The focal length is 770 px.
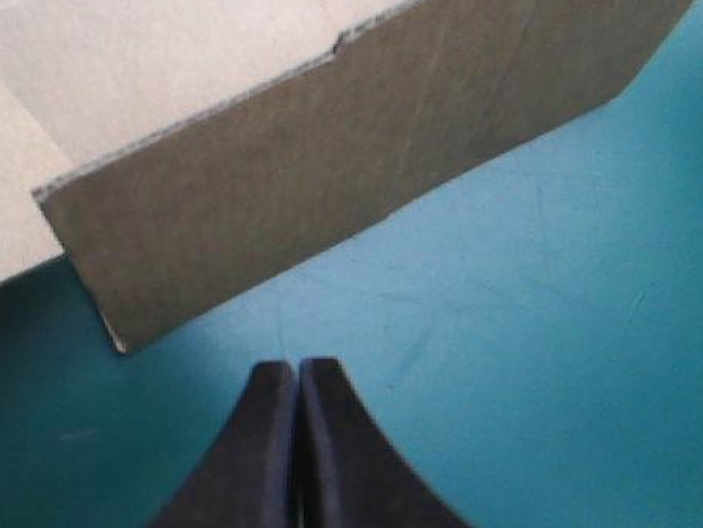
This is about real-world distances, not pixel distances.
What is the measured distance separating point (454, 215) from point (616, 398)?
0.079m

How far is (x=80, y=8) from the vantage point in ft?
0.699

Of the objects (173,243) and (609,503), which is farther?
(609,503)

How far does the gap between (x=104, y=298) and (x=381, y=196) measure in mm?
85

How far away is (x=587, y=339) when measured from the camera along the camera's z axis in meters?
0.258

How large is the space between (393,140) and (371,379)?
82 mm

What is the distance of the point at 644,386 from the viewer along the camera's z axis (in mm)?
263

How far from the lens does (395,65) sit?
153mm

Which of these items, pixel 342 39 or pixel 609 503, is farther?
pixel 609 503

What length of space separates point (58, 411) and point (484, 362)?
0.418 ft

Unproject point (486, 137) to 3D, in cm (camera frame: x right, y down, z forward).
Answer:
(3.9, -3.7, 22.6)

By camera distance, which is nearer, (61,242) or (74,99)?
(61,242)

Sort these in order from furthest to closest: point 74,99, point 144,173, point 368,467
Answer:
point 74,99, point 144,173, point 368,467

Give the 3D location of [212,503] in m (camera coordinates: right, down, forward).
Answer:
(-0.014, 0.024, 0.079)

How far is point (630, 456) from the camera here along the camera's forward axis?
261 millimetres

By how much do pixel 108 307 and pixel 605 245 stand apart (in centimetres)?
16.3

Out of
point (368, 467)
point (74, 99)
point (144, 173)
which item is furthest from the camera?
point (74, 99)

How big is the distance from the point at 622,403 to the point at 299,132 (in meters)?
0.160

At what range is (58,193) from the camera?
0.124 m

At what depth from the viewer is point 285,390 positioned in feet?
0.342

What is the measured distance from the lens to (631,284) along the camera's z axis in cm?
26.4

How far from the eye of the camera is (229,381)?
0.225 meters

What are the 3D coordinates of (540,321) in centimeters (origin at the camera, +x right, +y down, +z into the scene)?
(6.0, 1.8, 25.4)
